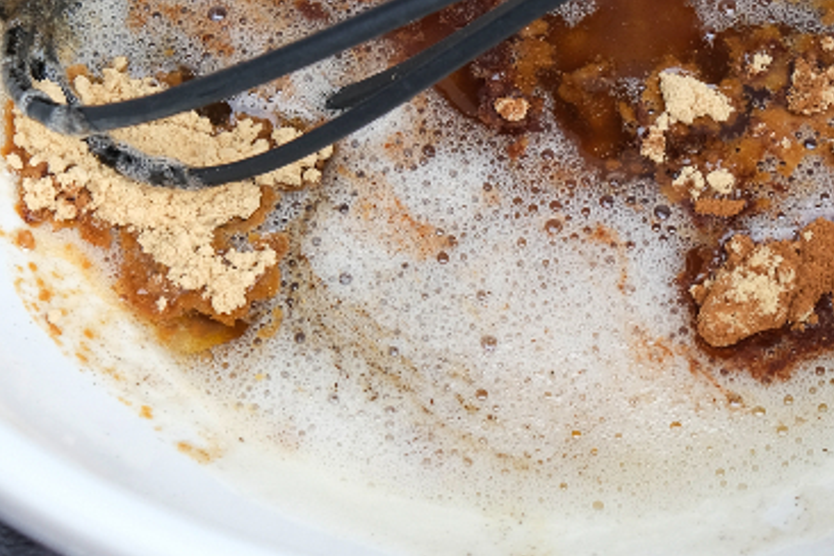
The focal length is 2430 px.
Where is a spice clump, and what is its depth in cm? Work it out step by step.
Location: (151, 210)
Opposite edges: (12, 121), (279, 251)
Size in pixels = √((279 - 12)² + (251 - 121)²) = 297 px
Physical size ≈ 5.0 cm
Depth = focal length · physical size / size in pixels = 2430 · 5.0 / 297 = 40.9 cm
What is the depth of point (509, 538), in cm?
38.6
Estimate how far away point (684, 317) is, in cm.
41.4
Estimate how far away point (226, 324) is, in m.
0.409
